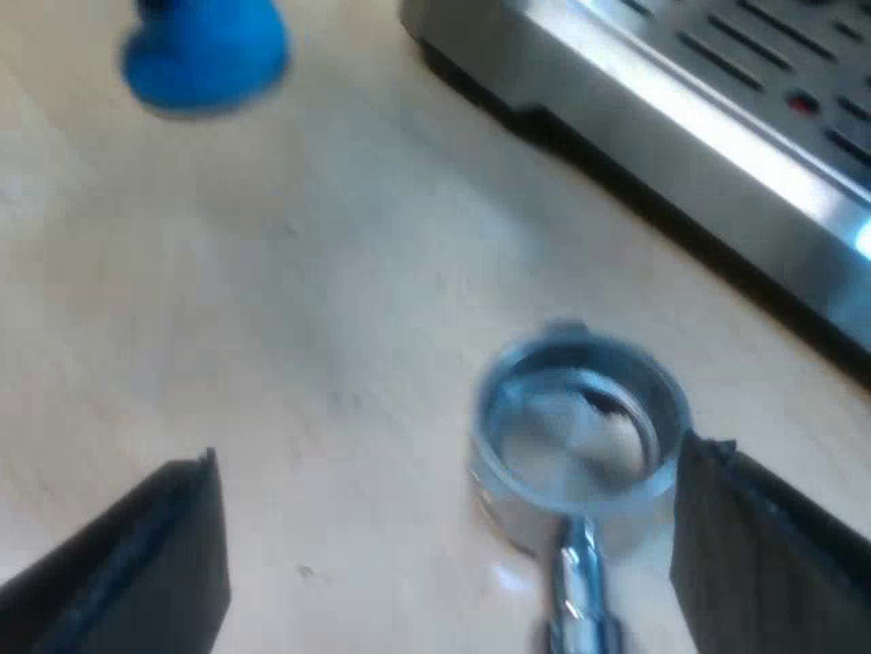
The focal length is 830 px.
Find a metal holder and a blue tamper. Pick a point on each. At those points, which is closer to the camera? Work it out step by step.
Metal holder: pixel (579, 428), depth ≈ 26.6 cm
Blue tamper: pixel (204, 55), depth ≈ 23.8 cm
Compare the depths: 23.8 < 26.6
Closer: blue tamper
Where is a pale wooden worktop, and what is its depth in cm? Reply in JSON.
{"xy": [301, 299], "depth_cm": 29.1}
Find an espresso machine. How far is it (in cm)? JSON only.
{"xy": [681, 96], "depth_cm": 27.3}
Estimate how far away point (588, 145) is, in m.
0.320
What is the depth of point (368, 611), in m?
0.234
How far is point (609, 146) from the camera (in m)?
0.296
